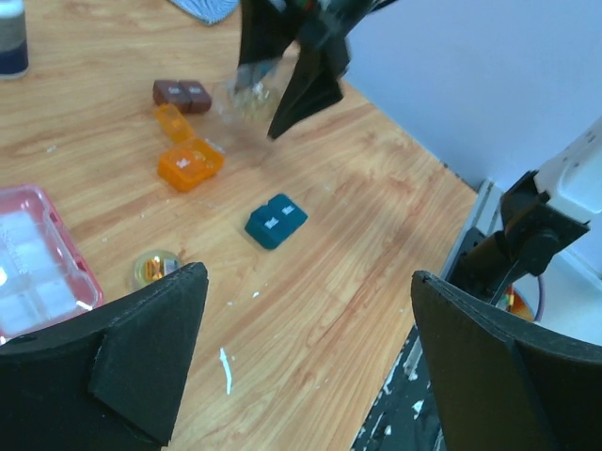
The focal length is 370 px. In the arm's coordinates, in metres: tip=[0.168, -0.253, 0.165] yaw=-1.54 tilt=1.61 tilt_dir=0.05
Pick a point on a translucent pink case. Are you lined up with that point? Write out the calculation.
Translucent pink case: pixel (49, 286)
Spot straight below the gripper: (206, 393)
Error right in the picture: about -0.121 m
Error up in the picture: about 0.047 m
Picture right, in the arm's axes = (cos(yaw), sin(yaw)) = (cos(-1.54), sin(-1.54)) = (0.031, -1.000)
Picture up, in the arm's axes = (-sin(yaw), cos(yaw)) = (1.000, 0.031)
Move = error right * picture right + error up * picture up = -0.121 * (0.031, -1.000) + 0.047 * (1.000, 0.031) = (0.043, 0.122) m
Goal = tip + move = (0.168, -0.253) + (0.043, 0.122) = (0.211, -0.131) m
Length of the move = sqrt(0.043^2 + 0.122^2) = 0.129 m
Lined up (within 0.02 m)? 0.129 >= 0.02, so no
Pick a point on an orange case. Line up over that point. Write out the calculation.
Orange case: pixel (191, 162)
Spot straight below the gripper: (206, 393)
Error right in the picture: about -0.063 m
Error up in the picture: about 0.195 m
Picture right, in the arm's axes = (cos(yaw), sin(yaw)) = (cos(-1.54), sin(-1.54)) = (0.031, -1.000)
Picture up, in the arm's axes = (-sin(yaw), cos(yaw)) = (1.000, 0.031)
Move = error right * picture right + error up * picture up = -0.063 * (0.031, -1.000) + 0.195 * (1.000, 0.031) = (0.193, 0.069) m
Goal = tip + move = (0.168, -0.253) + (0.193, 0.069) = (0.361, -0.184) m
Length of the move = sqrt(0.193^2 + 0.069^2) = 0.205 m
Lined up already (within 0.02 m)? 0.205 >= 0.02, so no
